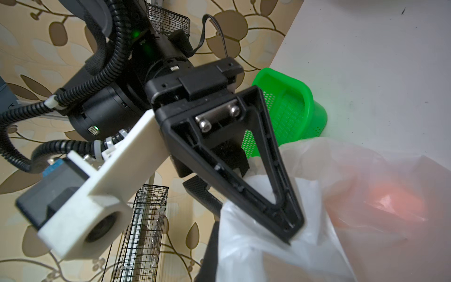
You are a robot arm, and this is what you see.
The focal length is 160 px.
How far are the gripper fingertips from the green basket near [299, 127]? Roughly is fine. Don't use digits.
Twenty-six centimetres.
